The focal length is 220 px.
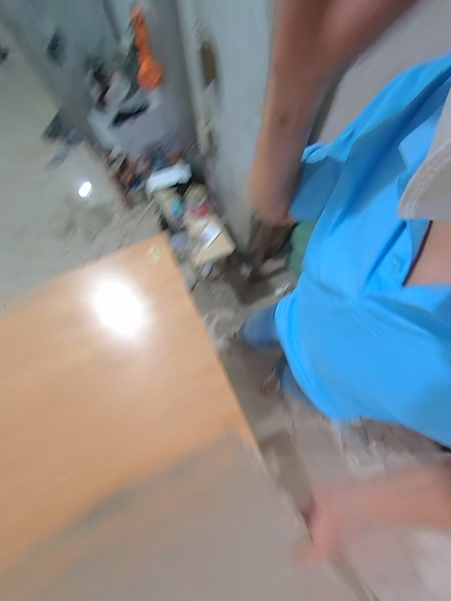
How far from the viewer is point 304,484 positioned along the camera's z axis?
1.063 metres

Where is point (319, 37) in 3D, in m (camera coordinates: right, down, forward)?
(0.067, -0.187, 0.153)

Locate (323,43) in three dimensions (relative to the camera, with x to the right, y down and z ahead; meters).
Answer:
(0.070, -0.185, 0.155)

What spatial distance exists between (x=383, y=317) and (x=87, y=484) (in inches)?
25.24

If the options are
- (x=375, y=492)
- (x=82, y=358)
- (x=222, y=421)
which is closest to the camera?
(x=375, y=492)

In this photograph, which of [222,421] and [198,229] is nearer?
[222,421]

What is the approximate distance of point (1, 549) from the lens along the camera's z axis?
0.415m

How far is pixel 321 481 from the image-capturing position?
1068 mm

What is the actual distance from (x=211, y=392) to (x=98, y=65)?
6.792 feet

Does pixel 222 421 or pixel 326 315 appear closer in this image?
pixel 326 315

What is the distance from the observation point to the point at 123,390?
0.546m

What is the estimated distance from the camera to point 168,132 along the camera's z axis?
1132mm

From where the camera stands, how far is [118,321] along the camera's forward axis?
1.958 ft

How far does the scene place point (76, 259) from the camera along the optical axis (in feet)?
5.572

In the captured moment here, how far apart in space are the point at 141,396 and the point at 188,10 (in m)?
1.300

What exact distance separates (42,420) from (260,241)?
1.299m

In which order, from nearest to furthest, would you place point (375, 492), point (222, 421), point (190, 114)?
point (375, 492) < point (222, 421) < point (190, 114)

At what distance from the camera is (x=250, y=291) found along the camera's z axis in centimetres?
152.5

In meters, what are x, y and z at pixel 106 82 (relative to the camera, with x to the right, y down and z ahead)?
(-0.866, -1.580, 1.565)

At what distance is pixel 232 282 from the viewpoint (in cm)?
155.1

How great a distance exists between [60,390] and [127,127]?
1.151m

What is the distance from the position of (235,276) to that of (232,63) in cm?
105.7
